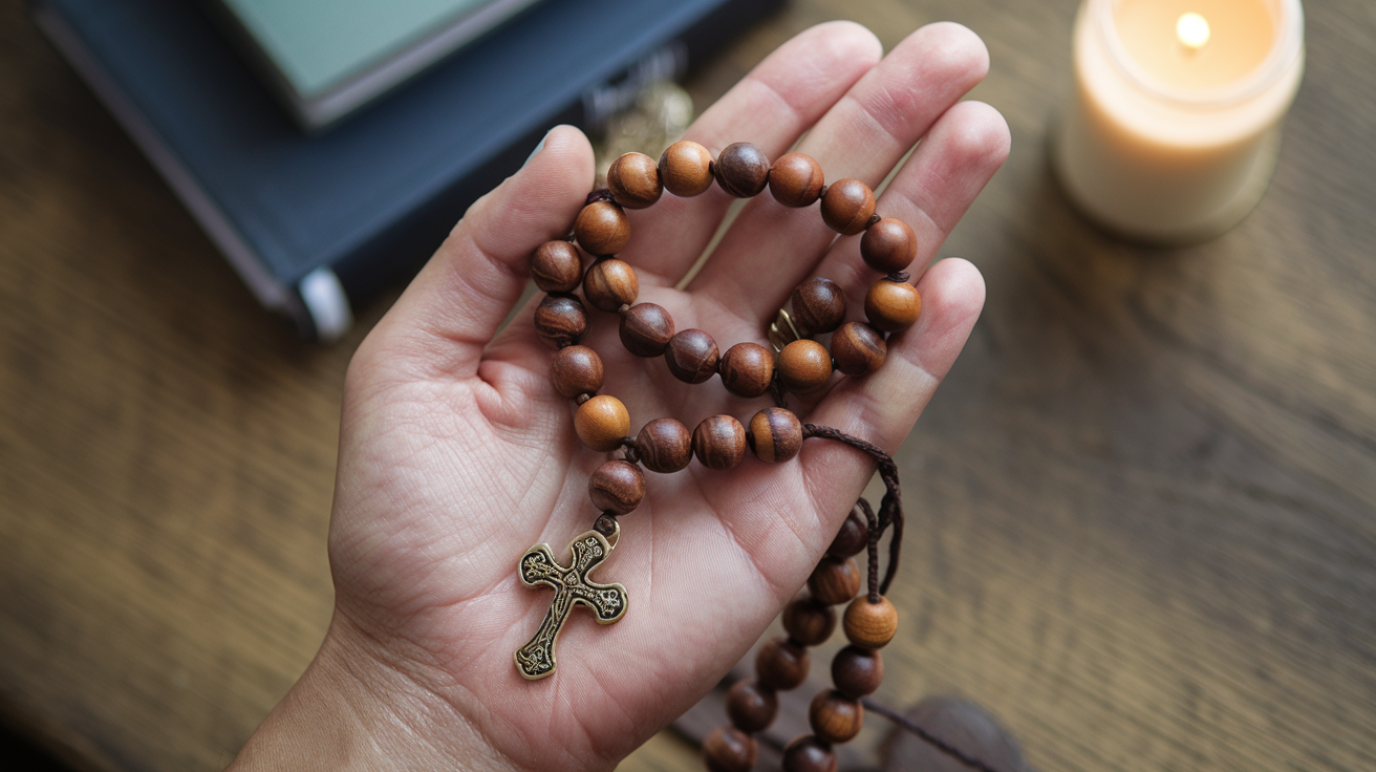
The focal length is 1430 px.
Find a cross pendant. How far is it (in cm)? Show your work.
Pixel: (565, 596)
Edges: (525, 678), (617, 526)
Apparent span = √((617 - 525)² + (678 - 526)²) = 178 px
Real span ≈ 3.4 cm
Distance from the camera = focal length × real span / apparent span = 1430 × 3.4 / 178 = 27.3 cm
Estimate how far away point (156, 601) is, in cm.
32.8
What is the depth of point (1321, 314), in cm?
33.7
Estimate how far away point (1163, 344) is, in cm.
33.7
